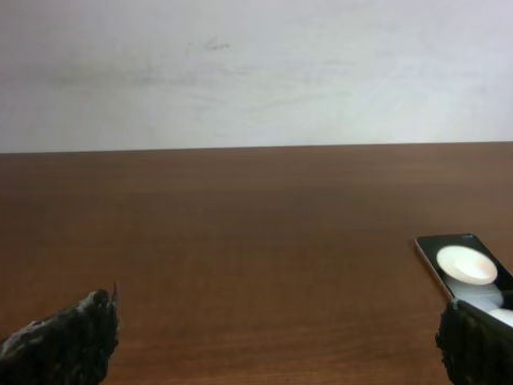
What is the lateral distance, with direction, from the gripper tips to the phone (millimeters)? A rough figure will do. Just the number. Count right as positive. -> +186
How far forward is the phone, measured from the fingertips along where the gripper points (millimeters)? A rough figure will do. Just the number. -> 196
